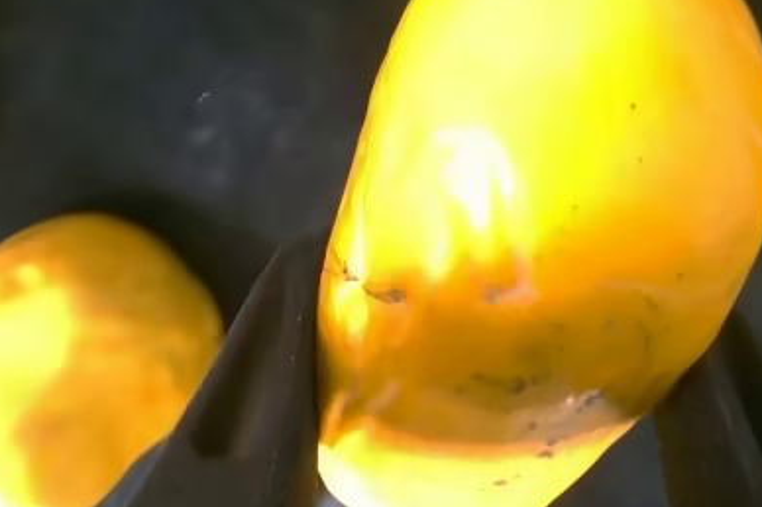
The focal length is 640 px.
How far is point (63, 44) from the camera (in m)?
0.16
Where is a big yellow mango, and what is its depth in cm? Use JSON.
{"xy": [548, 228], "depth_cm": 7.9}
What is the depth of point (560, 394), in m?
0.09
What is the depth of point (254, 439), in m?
0.09
